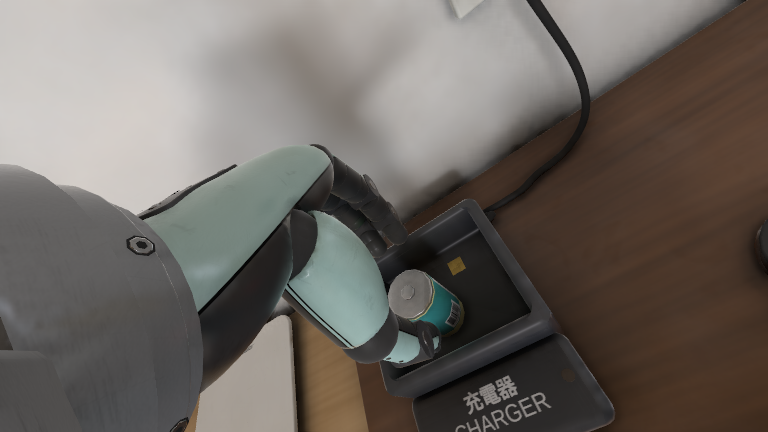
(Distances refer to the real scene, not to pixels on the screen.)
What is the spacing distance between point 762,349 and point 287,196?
0.835 feet

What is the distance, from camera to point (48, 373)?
3.0 cm

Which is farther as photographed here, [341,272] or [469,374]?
[469,374]

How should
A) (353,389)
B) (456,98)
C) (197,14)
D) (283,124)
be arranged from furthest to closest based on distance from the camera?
(353,389), (456,98), (283,124), (197,14)

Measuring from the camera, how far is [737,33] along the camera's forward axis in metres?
0.25

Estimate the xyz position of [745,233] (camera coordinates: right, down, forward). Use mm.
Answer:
(223, 11, 190)

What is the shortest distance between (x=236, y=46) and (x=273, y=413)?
354 millimetres

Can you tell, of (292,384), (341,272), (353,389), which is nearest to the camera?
(341,272)

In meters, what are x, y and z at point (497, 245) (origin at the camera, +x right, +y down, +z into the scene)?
(0.076, 0.020, 0.206)

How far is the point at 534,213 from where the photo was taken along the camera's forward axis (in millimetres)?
270

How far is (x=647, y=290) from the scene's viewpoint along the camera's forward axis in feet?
0.67

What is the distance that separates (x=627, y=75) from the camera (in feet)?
0.96

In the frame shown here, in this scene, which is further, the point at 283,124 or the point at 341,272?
the point at 283,124

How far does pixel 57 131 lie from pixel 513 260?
0.31 meters

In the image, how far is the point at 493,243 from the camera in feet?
0.68

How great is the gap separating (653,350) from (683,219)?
3.62 inches

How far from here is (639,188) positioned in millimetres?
234

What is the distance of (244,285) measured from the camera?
2.54 inches

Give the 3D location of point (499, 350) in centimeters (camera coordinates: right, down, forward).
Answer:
(6.9, 8.0, 18.4)

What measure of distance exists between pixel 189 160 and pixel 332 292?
0.21 m

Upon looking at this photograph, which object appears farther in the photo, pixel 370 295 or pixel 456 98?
pixel 456 98

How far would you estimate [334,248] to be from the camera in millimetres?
90

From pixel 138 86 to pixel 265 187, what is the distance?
0.18 m
